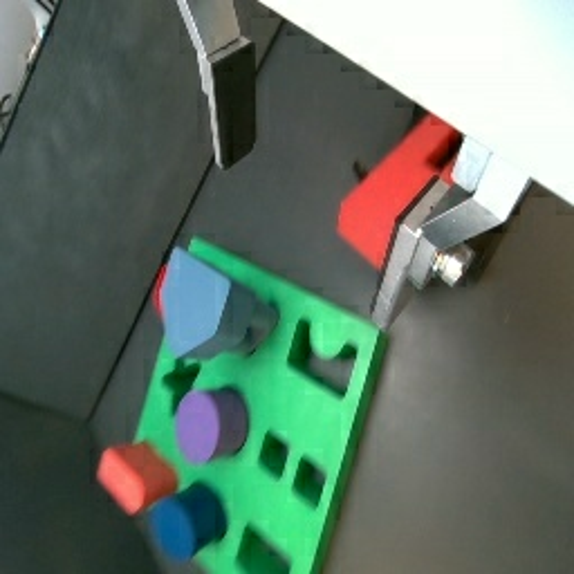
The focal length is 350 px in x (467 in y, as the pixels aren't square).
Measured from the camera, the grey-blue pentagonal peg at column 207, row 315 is 26.4 cm away.
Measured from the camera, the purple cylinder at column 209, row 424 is 31.1 cm away.
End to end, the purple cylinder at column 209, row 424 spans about 6.7 cm.
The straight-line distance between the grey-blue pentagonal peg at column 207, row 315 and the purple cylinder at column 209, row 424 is 9.0 cm.
